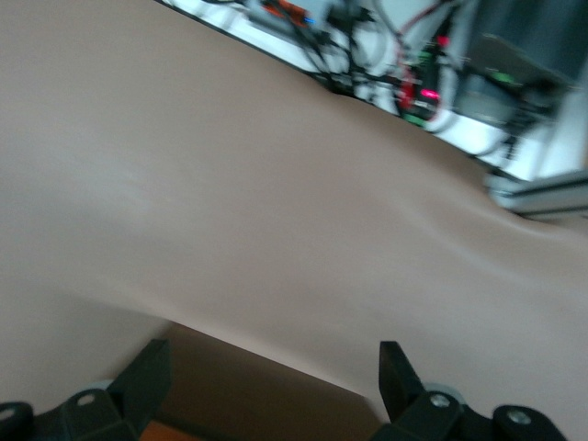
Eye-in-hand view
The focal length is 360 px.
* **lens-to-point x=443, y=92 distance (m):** 0.46
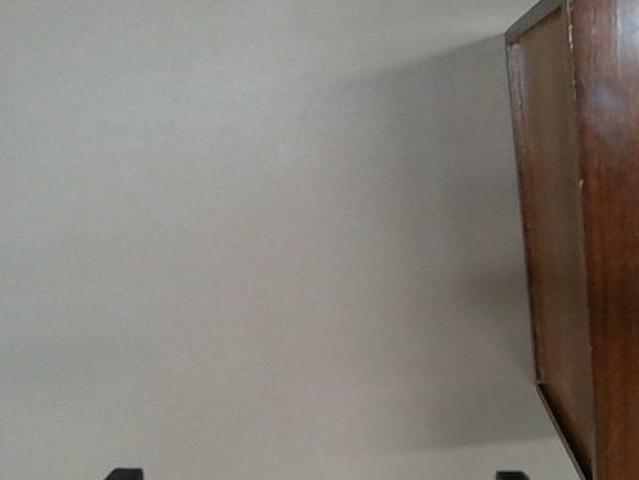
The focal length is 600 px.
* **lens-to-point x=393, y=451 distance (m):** 0.63
